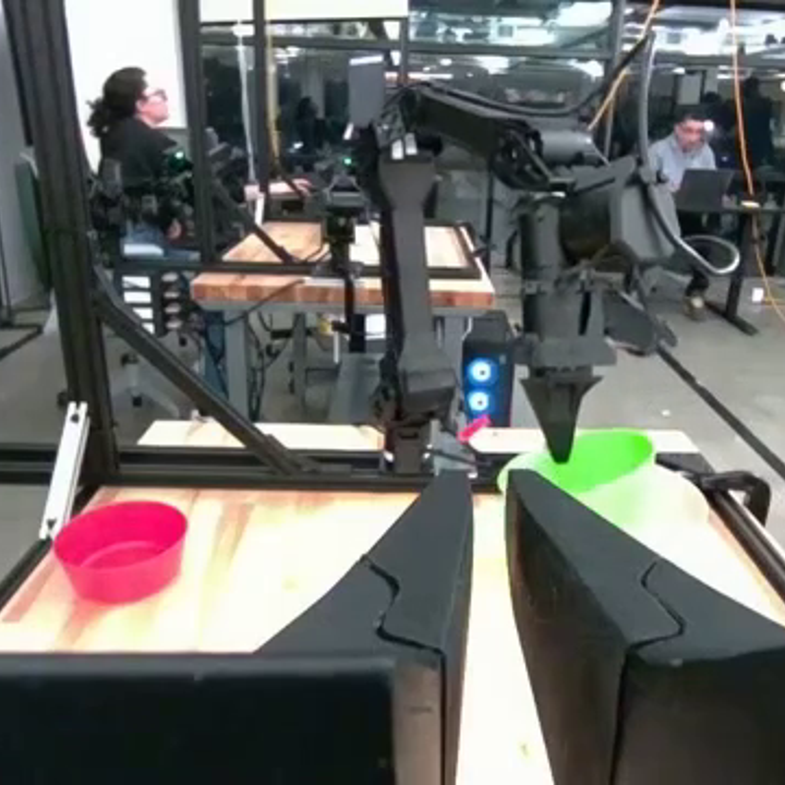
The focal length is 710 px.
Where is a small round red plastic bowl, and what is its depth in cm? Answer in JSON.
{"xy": [121, 544], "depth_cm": 71.6}
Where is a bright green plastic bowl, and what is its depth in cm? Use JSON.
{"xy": [616, 478], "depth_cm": 80.4}
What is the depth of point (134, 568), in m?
0.634
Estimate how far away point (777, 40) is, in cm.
420.6
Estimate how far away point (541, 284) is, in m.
0.562
